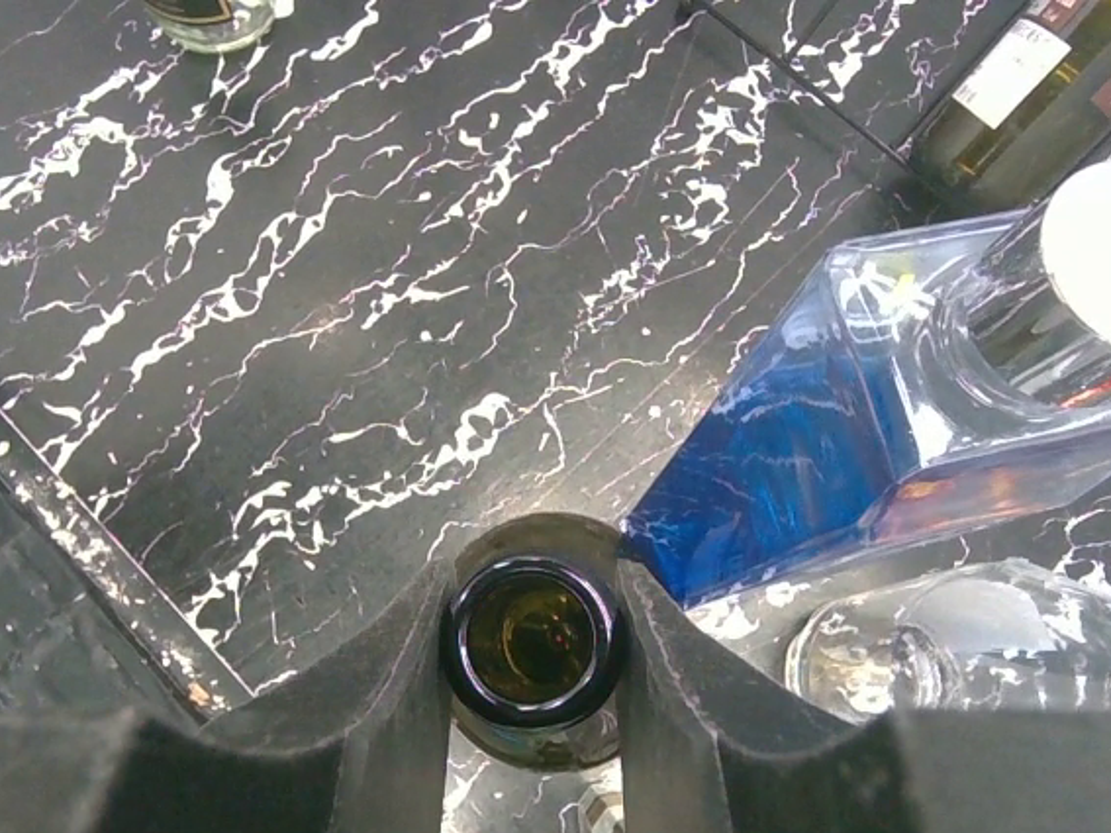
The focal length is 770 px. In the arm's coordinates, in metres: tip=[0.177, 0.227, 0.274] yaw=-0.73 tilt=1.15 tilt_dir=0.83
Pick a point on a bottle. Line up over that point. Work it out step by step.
Bottle: at (1074, 63)
Going straight down, the gripper lands at: (538, 580)
Error right in the picture: about 0.269 m
Error up in the picture: about 0.285 m
Picture right, in the arm's axes = (cos(yaw), sin(yaw)) = (cos(-0.73), sin(-0.73)) = (0.745, -0.667)
Picture up, in the arm's axes = (-sin(yaw), cos(yaw)) = (0.667, 0.745)
Move = error right * picture right + error up * picture up = 0.269 * (0.745, -0.667) + 0.285 * (0.667, 0.745) = (0.390, 0.033) m
New position = tip + move = (0.177, 0.227) + (0.390, 0.033) = (0.567, 0.260) m
Distance to move = sqrt(0.390^2 + 0.033^2) = 0.391 m
Lined up before the move (within 0.02 m)? 0.391 >= 0.02, so no
